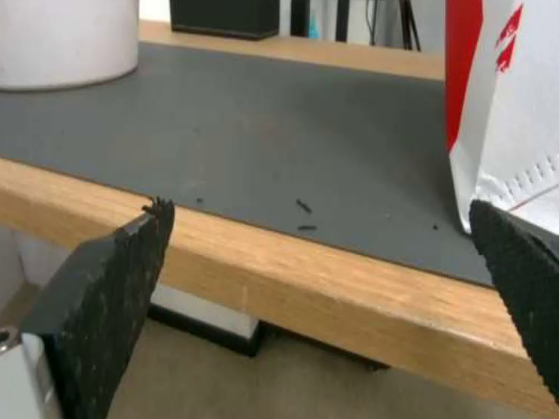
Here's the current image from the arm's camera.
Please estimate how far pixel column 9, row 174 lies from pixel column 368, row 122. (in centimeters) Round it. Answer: Just about 31 cm.
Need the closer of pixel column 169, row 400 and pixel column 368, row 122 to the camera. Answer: The nearer one is pixel column 368, row 122.
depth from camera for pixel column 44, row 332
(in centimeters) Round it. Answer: Estimated at 8 cm.
